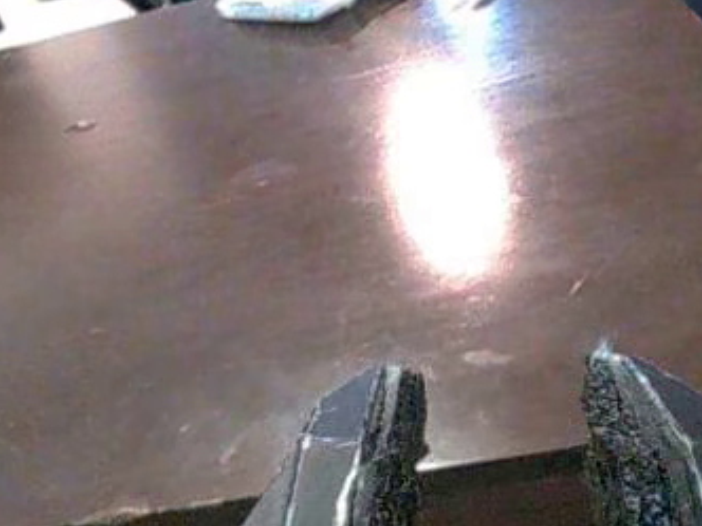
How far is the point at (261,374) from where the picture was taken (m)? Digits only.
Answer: 0.403
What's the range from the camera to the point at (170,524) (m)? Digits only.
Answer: 0.360
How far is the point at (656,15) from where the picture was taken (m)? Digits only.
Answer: 0.582
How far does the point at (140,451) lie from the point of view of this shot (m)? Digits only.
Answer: 0.386
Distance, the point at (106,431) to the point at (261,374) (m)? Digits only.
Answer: 0.076
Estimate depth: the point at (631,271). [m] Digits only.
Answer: 0.387
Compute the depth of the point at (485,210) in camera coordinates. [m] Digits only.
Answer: 0.457
